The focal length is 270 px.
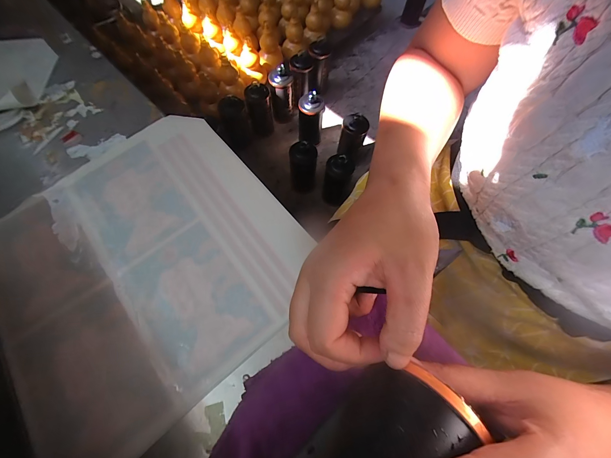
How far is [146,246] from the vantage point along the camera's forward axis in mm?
284

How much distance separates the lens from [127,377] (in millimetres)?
241

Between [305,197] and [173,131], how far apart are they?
1.857ft

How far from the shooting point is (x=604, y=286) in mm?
175

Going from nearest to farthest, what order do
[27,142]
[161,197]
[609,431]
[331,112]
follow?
1. [609,431]
2. [161,197]
3. [27,142]
4. [331,112]

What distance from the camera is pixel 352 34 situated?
4.208 ft

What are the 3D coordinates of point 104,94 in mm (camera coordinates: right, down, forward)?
(-272, -183, 369)

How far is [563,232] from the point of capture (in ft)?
0.585

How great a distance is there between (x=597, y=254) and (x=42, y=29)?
2.333 feet

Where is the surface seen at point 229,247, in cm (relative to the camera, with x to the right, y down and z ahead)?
(-8.0, 1.9, 28.5)

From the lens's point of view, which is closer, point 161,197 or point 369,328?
point 369,328

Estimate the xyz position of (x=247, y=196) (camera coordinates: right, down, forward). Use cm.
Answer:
(-6.6, -3.7, 30.8)

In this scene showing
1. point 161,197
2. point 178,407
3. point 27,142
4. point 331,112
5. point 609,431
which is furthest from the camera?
point 331,112

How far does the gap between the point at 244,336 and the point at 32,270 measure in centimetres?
23.5

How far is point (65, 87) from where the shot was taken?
37.6 cm

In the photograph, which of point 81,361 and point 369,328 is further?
point 81,361

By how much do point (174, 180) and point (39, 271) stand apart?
6.41 inches

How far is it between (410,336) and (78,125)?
1.483 feet

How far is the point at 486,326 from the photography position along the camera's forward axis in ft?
0.940

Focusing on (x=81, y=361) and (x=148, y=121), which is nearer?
(x=81, y=361)

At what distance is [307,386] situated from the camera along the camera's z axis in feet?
0.657

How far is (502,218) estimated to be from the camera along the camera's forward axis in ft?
0.712

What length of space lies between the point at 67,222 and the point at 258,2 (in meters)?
1.354
